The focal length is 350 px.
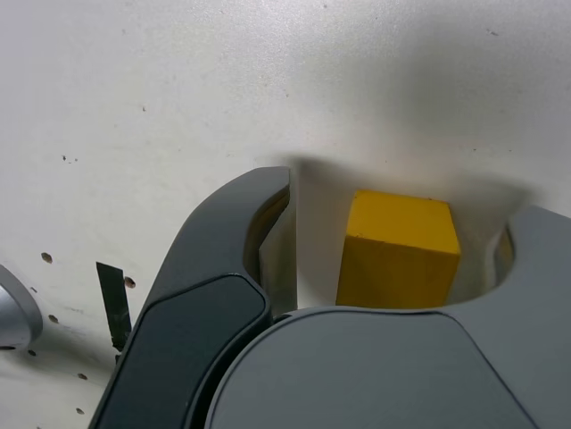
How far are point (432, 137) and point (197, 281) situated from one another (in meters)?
0.104

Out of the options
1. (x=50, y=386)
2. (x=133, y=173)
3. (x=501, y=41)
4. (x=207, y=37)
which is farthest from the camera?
(x=50, y=386)

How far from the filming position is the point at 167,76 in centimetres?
14.9

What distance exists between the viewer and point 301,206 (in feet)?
0.534

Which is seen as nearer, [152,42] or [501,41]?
[501,41]

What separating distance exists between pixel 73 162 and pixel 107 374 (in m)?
0.203

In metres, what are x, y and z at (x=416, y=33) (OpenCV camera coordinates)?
(0.045, -0.061, 0.117)

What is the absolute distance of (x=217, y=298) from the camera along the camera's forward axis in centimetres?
7.2

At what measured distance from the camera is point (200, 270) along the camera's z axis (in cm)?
7.8

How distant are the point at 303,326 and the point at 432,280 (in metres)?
0.070

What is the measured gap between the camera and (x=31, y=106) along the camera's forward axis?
0.577 ft

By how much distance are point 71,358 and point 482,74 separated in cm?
35.3

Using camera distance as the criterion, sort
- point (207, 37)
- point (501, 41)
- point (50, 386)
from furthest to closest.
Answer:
point (50, 386)
point (207, 37)
point (501, 41)

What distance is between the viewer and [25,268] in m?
0.246

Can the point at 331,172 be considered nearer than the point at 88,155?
Yes

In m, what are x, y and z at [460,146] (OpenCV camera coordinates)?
(0.067, -0.026, 0.131)

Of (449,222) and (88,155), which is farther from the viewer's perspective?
(88,155)

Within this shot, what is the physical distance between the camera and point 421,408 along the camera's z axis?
0.049m

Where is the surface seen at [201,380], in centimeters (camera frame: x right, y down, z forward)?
(-1.4, 2.8, 5.9)

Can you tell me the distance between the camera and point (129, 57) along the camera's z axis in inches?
5.86

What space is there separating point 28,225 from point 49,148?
0.068m

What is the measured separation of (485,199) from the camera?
139 millimetres

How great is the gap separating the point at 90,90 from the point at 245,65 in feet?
0.261
